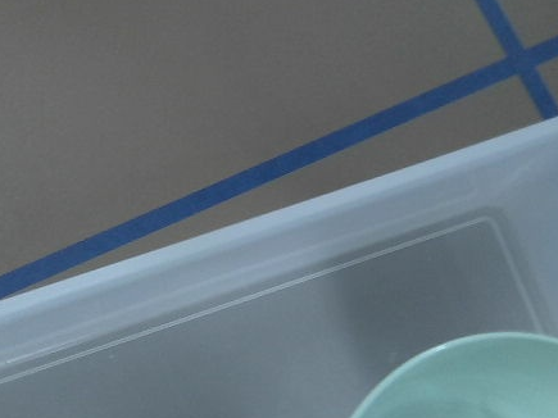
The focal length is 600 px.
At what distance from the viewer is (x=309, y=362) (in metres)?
0.265

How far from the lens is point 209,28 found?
30.0 centimetres

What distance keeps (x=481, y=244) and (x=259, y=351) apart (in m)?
0.114

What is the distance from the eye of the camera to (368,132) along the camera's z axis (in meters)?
0.291

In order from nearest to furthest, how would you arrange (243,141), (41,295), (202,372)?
(41,295), (202,372), (243,141)

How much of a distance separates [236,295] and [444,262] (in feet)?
0.319

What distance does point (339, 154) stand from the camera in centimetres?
28.8

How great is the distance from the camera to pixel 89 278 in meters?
0.172

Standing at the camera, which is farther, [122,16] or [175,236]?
[122,16]

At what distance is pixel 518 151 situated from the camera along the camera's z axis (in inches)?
7.89

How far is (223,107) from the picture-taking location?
291 millimetres

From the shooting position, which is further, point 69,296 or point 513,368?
point 513,368

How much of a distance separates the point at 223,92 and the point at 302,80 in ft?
0.127

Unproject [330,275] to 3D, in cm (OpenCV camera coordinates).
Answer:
(2.4, 3.0, 27.3)

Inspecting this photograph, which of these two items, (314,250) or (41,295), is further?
(314,250)

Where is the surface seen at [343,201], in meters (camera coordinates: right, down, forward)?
(0.019, -0.002, 0.181)

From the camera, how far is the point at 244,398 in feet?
0.856

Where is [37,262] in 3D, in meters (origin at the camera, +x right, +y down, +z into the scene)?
(-0.111, 0.025, 0.272)

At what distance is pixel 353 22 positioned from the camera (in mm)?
303

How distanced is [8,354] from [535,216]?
0.241 meters

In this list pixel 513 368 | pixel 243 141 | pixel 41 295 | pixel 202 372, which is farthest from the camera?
pixel 243 141

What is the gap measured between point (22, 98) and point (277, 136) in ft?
0.409

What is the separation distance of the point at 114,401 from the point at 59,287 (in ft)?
0.356
